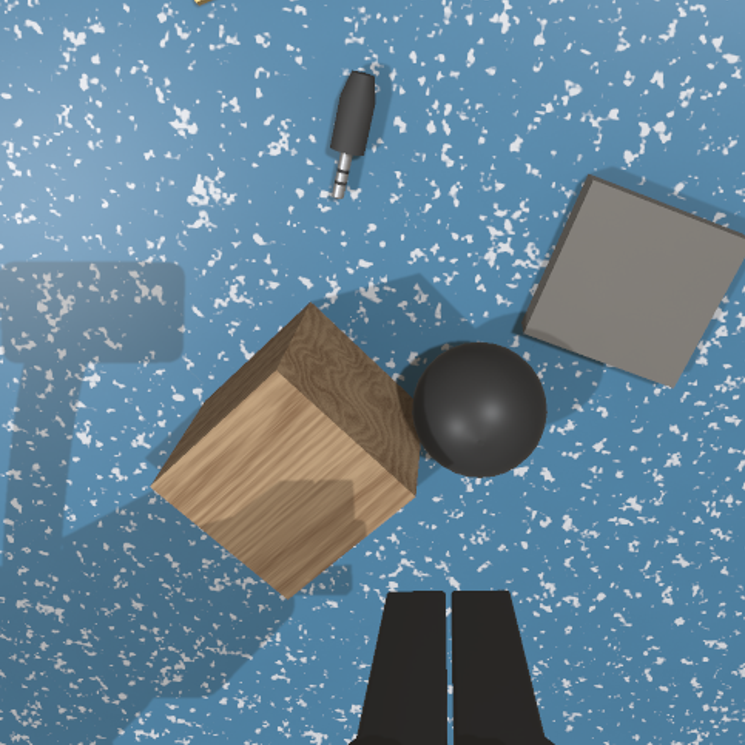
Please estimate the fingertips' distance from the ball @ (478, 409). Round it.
10 centimeters
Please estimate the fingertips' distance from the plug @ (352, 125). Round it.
14 centimeters
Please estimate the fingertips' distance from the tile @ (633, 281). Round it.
14 centimeters
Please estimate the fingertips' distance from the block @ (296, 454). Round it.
10 centimeters
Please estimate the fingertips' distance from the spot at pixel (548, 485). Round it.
16 centimeters
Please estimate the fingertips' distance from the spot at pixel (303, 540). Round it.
11 centimeters
